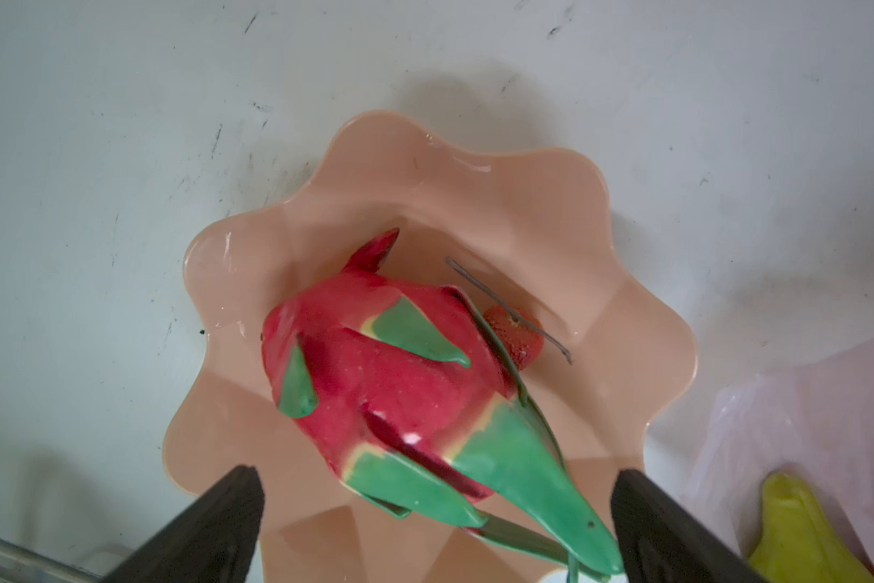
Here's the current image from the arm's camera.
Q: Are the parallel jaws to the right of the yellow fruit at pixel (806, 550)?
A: no
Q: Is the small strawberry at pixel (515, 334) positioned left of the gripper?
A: no
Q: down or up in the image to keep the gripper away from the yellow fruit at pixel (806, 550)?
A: up
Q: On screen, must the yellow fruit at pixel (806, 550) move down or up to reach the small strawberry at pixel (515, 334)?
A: up
